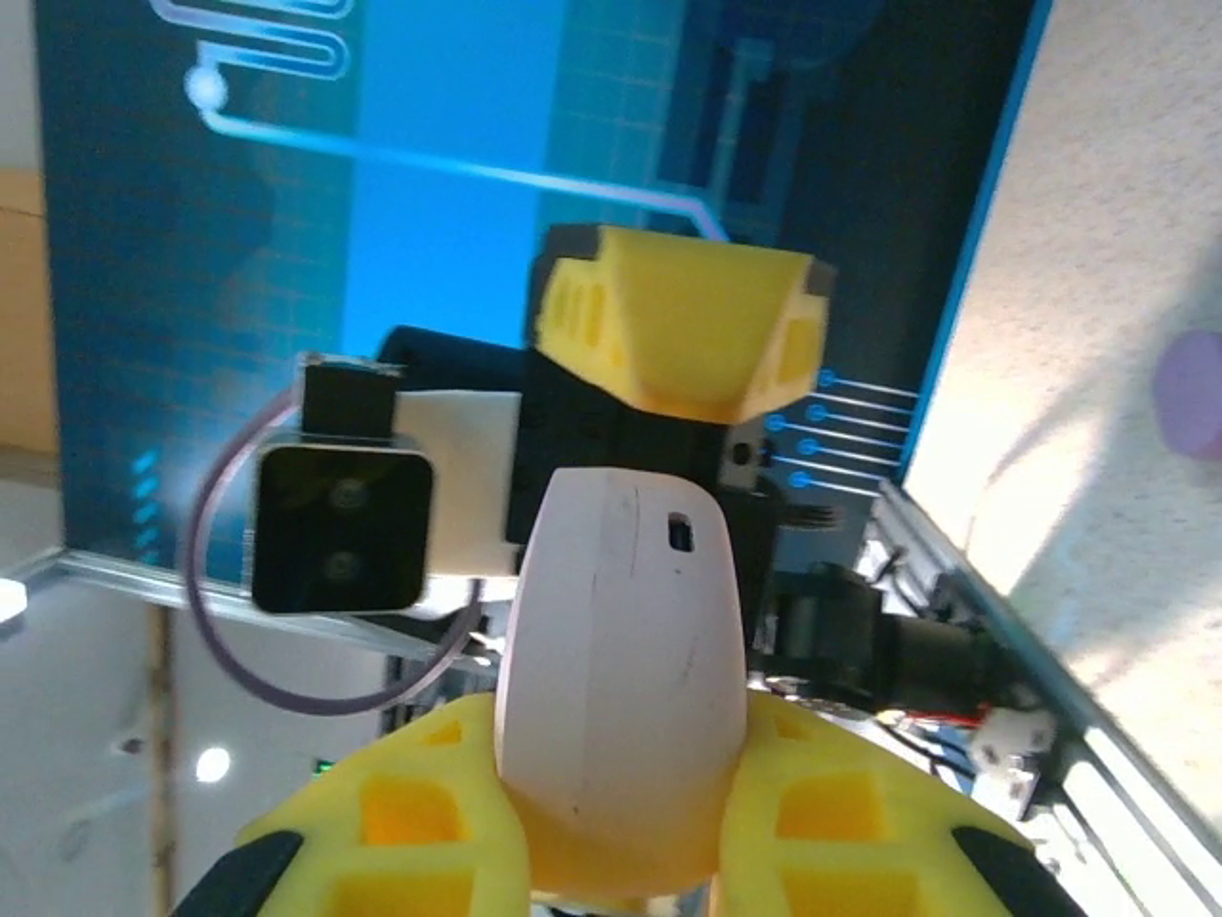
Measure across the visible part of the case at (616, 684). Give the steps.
Physical span ~ 2.6 cm
Opposite edges: (497, 684), (741, 684)
Span in pixels = 741 - 497 = 244 px
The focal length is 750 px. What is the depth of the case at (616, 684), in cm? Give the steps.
Distance from the camera = focal length * physical span / span in pixels = 750 * 2.6 / 244 = 8.0 cm
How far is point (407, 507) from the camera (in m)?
0.18
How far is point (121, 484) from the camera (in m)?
0.87
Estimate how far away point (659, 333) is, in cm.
11.0
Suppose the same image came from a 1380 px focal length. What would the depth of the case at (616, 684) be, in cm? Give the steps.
Distance from the camera = focal length * physical span / span in pixels = 1380 * 2.6 / 244 = 14.7 cm
